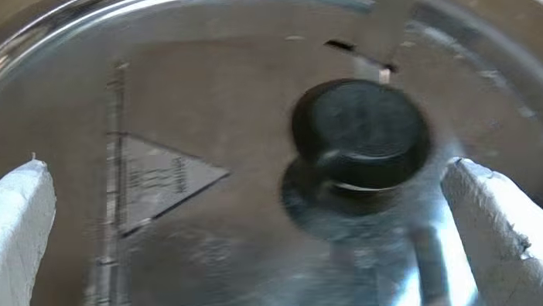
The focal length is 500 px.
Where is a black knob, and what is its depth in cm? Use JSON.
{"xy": [358, 125], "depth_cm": 14.9}
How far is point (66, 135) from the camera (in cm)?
17.7
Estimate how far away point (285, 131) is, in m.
0.18
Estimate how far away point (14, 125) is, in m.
0.18
